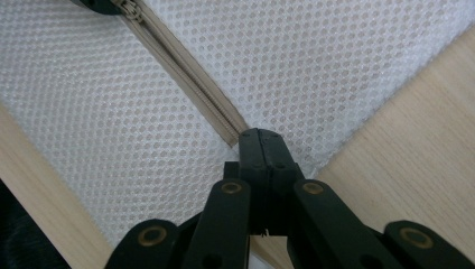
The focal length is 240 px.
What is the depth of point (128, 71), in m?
0.121
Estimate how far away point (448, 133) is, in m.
0.109
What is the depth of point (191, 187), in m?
0.117
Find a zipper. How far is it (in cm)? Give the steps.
Pixel: (219, 110)
Endpoints: (170, 75), (191, 56)
Size in the image = sqrt((191 - 170)^2 + (75 - 56)^2) = 28 px
Real size ≈ 1.4 cm
Distance = focal length * real size / size in the image = 240 * 1.4 / 28 = 12.0 cm
